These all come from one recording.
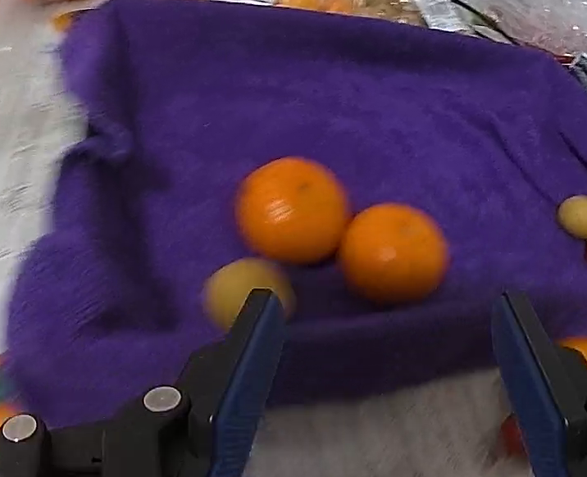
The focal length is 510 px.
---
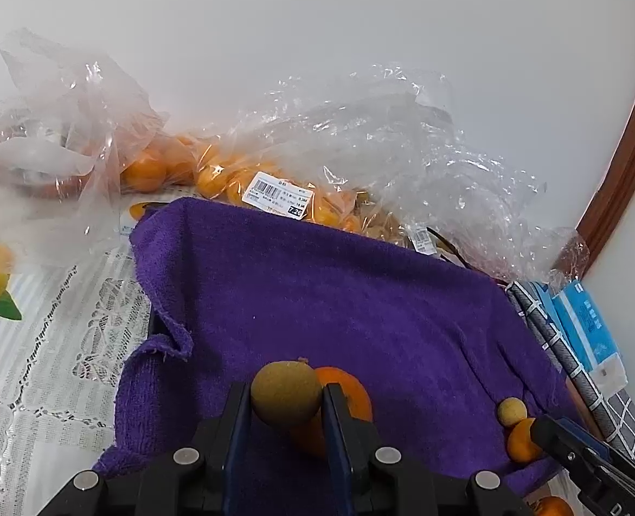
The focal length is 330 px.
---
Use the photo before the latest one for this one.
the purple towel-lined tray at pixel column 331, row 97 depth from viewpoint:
285 millimeters
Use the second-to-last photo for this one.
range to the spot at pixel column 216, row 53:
268 millimeters
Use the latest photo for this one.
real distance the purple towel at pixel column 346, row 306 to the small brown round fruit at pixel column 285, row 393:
140 millimeters
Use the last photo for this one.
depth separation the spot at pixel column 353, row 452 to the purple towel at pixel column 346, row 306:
165 millimeters
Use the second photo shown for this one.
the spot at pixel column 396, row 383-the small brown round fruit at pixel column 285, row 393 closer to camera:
the small brown round fruit at pixel column 285, row 393
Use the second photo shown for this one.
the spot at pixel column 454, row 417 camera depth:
191 millimeters
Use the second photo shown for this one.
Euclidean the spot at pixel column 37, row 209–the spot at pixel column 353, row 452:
267 millimeters
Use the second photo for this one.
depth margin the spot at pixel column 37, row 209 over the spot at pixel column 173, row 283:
37 millimeters
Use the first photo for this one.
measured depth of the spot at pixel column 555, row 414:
72 millimeters
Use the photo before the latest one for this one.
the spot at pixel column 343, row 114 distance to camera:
274 millimeters
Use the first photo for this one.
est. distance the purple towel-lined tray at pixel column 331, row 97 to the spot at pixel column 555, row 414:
242 millimeters
